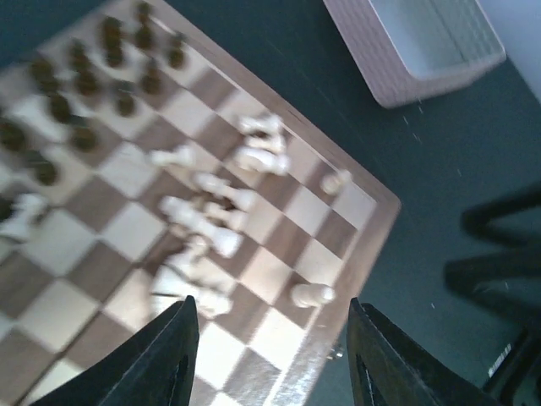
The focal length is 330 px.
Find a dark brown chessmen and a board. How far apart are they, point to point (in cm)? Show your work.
Dark brown chessmen: pixel (150, 80), depth ≈ 22.9 cm
Board: pixel (76, 283), depth ≈ 19.2 cm
Offset in the image plane ≈ 13.6 cm
Depth offset = 22.9 - 19.2 = 3.7 cm
Straight-line distance = √(offset in the image plane² + depth offset²) = √(13.6² + 3.7²) = 14.1 cm
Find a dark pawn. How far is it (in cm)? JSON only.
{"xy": [124, 88], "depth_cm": 20.8}
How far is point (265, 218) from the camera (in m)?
0.246
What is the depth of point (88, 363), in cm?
18.4
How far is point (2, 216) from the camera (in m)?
0.180
